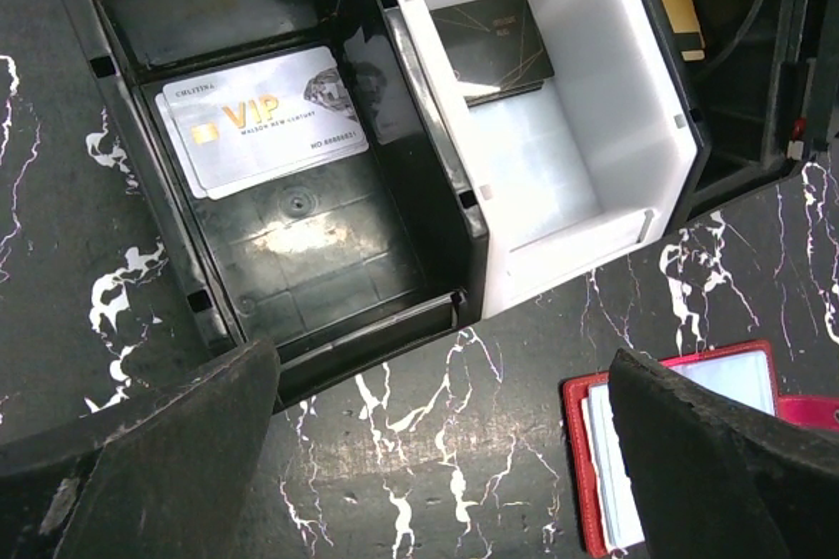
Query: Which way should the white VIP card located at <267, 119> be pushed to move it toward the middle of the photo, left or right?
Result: Right
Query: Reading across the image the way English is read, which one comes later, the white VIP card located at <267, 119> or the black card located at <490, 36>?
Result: The black card
